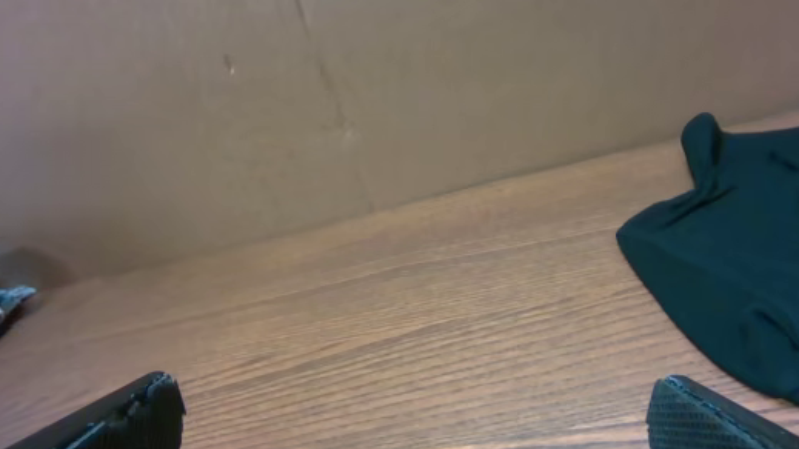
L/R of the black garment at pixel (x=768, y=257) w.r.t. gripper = right
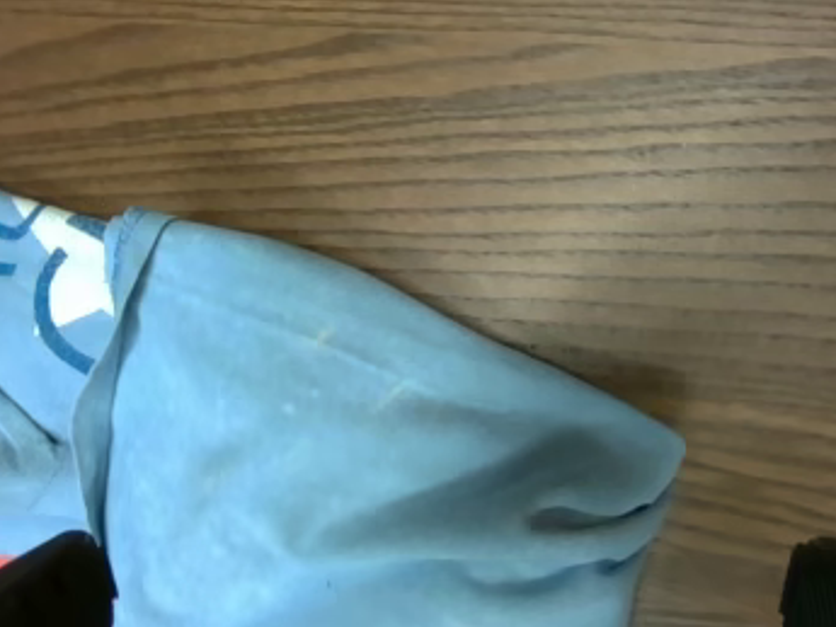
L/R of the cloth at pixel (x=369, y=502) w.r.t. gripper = left
